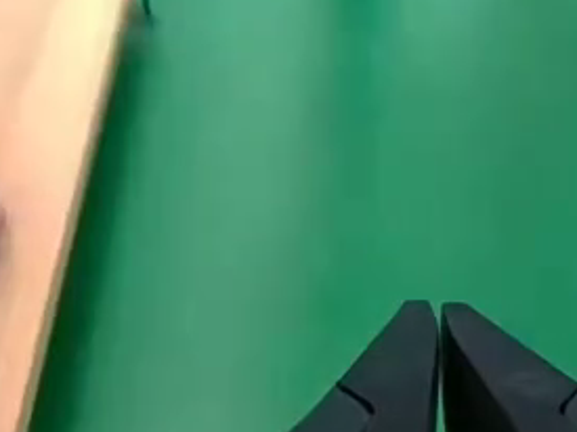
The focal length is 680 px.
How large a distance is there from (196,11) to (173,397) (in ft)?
0.988

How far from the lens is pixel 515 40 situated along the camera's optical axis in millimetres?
493

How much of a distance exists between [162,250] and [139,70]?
154mm

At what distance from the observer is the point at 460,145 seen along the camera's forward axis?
43.2 centimetres

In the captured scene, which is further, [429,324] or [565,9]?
[565,9]

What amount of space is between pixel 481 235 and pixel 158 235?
0.185m

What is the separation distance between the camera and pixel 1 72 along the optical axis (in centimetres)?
41.4

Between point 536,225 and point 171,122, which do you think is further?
point 171,122

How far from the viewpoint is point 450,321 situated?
9.5 centimetres

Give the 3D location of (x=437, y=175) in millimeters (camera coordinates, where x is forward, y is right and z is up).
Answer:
(417, 94, 26)

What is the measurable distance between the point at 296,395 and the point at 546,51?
0.321 meters

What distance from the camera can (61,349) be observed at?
0.353 meters

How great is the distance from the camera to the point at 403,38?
0.496 meters

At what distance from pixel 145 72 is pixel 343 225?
185 millimetres

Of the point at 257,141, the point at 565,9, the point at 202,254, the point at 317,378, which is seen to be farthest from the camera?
the point at 565,9

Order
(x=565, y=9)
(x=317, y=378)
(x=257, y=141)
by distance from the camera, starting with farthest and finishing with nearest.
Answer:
(x=565, y=9) → (x=257, y=141) → (x=317, y=378)

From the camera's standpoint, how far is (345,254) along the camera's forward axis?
1.254 ft

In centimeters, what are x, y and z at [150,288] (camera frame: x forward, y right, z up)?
(37.3, -7.2, -3.8)

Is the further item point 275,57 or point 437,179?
point 275,57

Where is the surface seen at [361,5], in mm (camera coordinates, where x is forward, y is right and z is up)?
(521, 58, 163)

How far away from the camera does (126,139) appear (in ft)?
1.451

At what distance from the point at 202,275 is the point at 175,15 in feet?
0.756

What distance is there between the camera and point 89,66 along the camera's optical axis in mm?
417
